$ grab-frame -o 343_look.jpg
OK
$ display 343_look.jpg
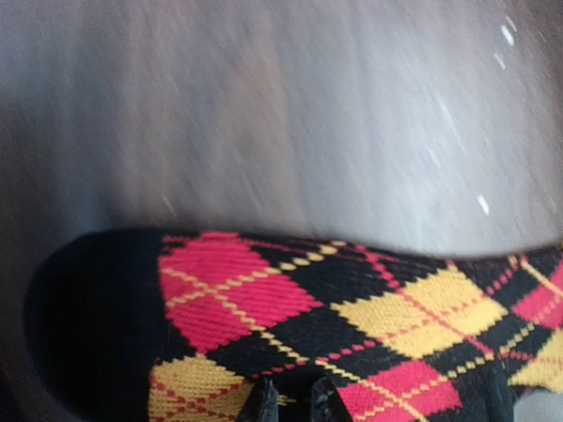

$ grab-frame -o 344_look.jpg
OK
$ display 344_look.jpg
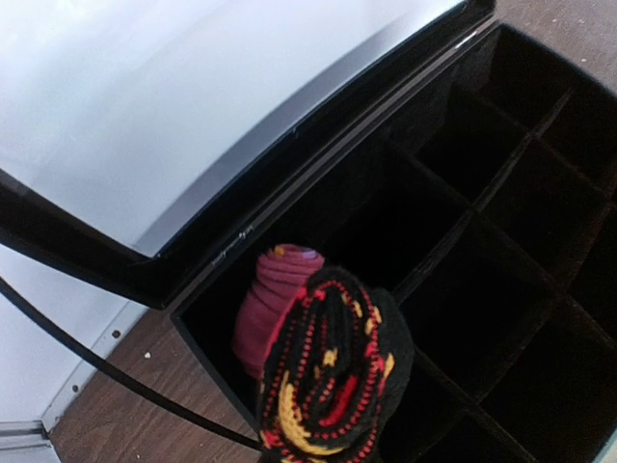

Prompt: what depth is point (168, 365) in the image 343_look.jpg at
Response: 8.1 cm

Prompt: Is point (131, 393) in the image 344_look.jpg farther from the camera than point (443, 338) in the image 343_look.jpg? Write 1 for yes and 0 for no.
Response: 1

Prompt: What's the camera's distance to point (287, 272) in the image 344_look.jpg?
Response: 17.9 cm

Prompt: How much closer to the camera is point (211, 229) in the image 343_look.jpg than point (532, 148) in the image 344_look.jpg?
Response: 11.0 cm

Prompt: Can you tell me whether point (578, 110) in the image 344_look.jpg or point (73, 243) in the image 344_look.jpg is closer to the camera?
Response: point (73, 243) in the image 344_look.jpg

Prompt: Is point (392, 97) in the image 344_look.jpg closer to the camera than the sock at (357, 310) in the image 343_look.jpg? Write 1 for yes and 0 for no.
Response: 0

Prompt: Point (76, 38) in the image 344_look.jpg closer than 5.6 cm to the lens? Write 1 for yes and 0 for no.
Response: 0

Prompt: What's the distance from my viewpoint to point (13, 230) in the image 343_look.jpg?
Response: 7.8 cm

